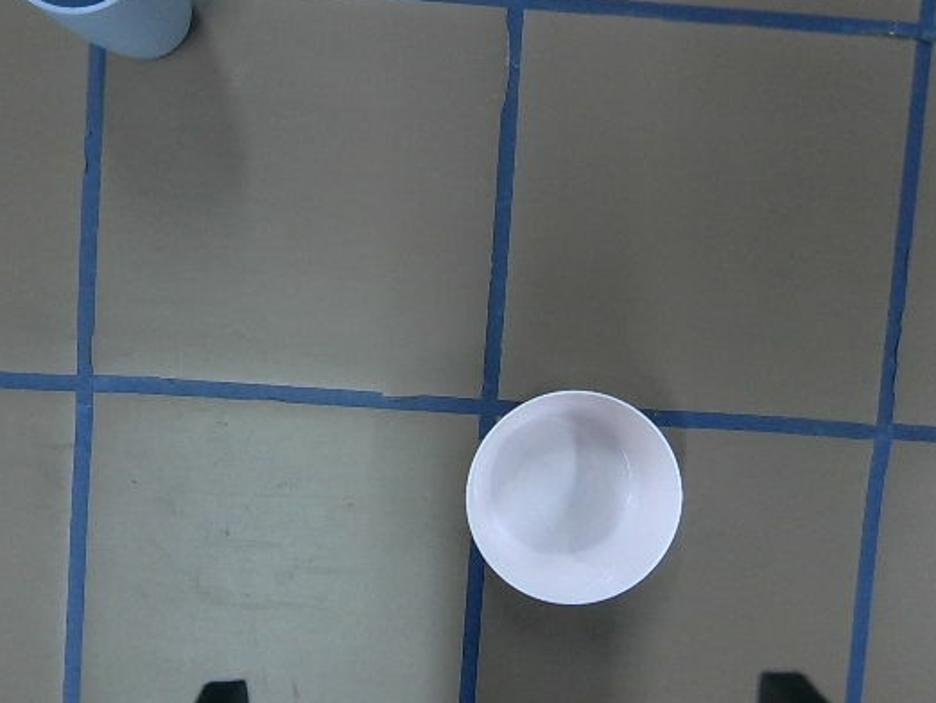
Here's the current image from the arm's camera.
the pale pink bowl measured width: 11.9 cm.
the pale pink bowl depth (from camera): 50.1 cm.
